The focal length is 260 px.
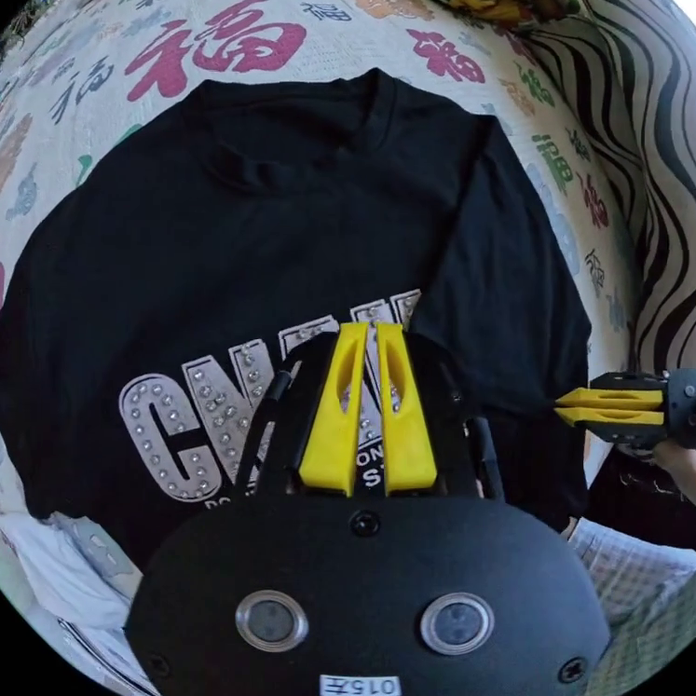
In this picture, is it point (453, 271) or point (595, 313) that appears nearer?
point (453, 271)

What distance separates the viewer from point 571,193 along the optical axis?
314 mm

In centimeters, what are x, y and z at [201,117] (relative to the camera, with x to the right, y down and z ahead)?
(-14.9, -21.1, 16.4)

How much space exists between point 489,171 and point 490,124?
0.09 meters

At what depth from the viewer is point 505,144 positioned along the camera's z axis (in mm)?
232

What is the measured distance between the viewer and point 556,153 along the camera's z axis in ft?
1.00

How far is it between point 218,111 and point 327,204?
155 mm

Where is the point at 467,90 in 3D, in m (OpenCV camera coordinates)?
(0.176, -0.395, 0.246)

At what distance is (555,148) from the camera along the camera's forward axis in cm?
30.4

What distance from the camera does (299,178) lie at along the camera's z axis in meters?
0.20

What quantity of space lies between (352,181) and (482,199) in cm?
14.7

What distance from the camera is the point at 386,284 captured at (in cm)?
22.2

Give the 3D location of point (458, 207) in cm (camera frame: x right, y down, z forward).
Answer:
(11.1, -14.1, 22.3)

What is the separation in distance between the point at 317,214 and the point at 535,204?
27.9 cm

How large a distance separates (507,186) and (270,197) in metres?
0.27

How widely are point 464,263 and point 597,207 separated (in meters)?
0.50

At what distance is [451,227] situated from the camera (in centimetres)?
22.5

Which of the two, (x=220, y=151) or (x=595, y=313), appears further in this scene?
(x=595, y=313)

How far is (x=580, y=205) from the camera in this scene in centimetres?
32.2

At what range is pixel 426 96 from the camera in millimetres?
206
